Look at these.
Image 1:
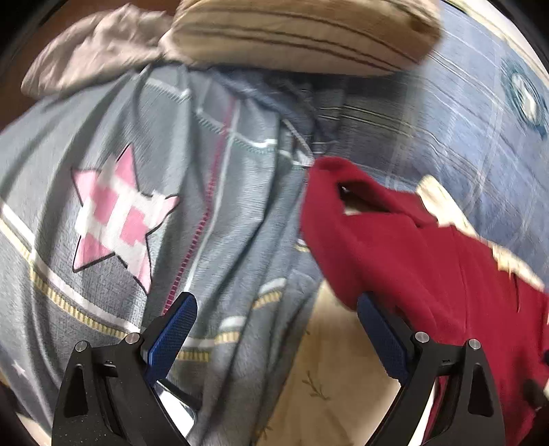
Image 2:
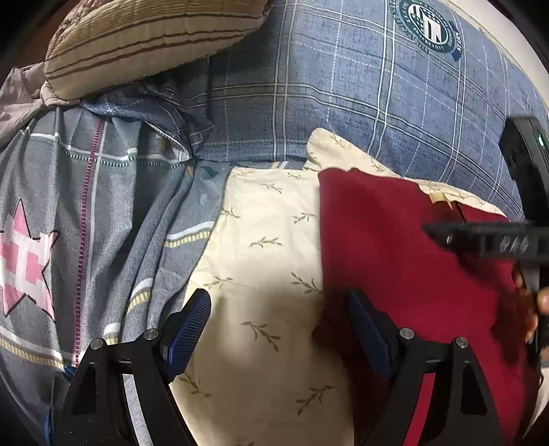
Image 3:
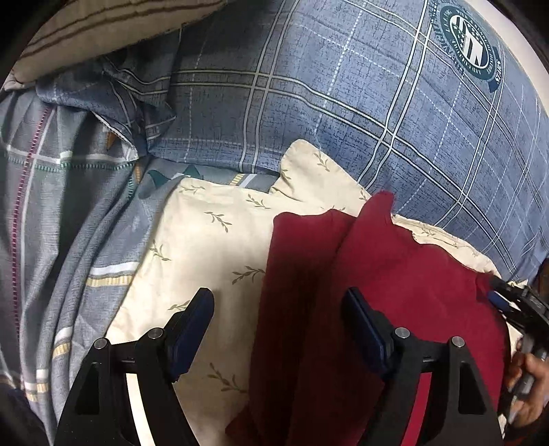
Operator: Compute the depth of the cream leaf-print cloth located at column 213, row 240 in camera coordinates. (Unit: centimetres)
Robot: about 15.3 cm
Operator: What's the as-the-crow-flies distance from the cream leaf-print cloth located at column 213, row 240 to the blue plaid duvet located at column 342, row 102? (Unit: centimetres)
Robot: about 17.8 cm
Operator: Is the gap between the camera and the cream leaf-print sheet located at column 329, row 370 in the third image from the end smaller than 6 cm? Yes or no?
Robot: no
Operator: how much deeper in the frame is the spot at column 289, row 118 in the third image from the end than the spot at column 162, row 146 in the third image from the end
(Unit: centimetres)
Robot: about 9.3 cm
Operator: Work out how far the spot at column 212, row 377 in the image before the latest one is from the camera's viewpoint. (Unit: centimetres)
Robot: about 9.9 cm
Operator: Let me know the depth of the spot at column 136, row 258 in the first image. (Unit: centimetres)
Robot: about 11.7 cm
